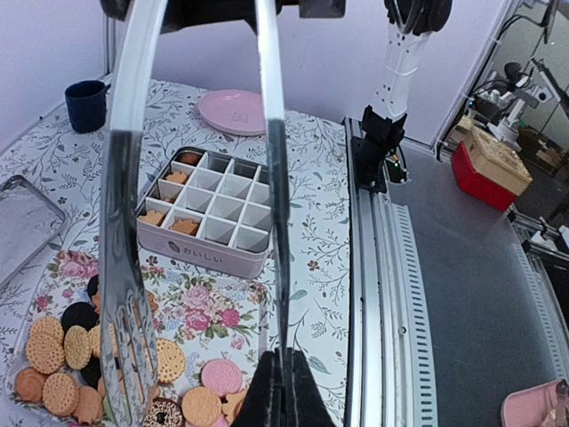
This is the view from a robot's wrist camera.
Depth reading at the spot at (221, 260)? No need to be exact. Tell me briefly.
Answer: Close to 37 centimetres.
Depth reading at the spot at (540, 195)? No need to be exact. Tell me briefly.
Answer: Close to 282 centimetres.
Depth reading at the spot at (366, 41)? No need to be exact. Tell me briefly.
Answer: Close to 66 centimetres.
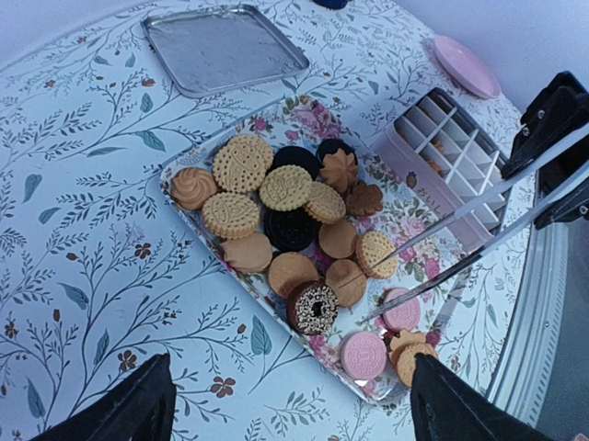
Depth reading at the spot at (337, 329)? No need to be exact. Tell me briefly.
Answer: Close to 26 centimetres.
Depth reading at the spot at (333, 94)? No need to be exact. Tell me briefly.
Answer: Close to 40 centimetres.
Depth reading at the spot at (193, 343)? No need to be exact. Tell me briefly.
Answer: Close to 22 centimetres.
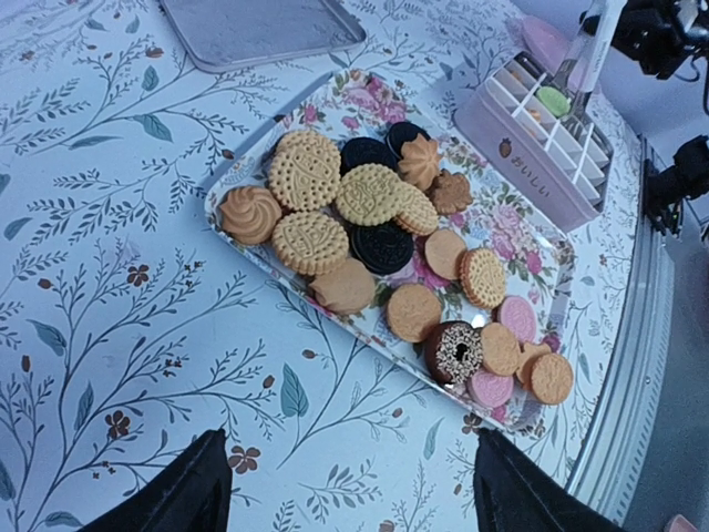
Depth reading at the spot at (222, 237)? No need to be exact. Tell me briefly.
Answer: Close to 22 centimetres.
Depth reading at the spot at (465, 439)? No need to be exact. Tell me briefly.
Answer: Close to 25 centimetres.
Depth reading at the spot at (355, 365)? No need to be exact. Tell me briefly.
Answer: Close to 24 centimetres.
